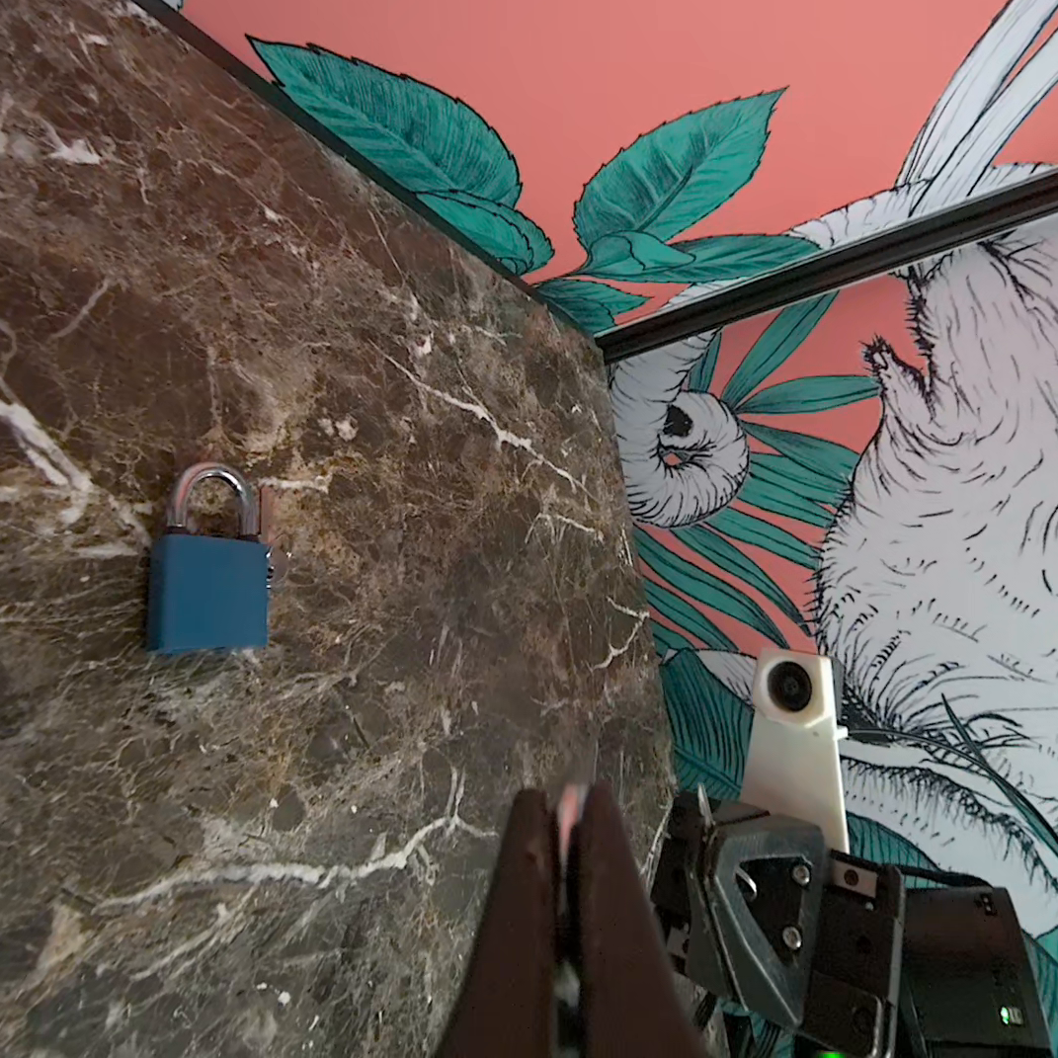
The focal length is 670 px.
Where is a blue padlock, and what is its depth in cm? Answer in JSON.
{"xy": [209, 582], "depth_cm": 25.2}
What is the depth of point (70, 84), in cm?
26.3
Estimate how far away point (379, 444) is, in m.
0.387
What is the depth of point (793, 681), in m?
0.320
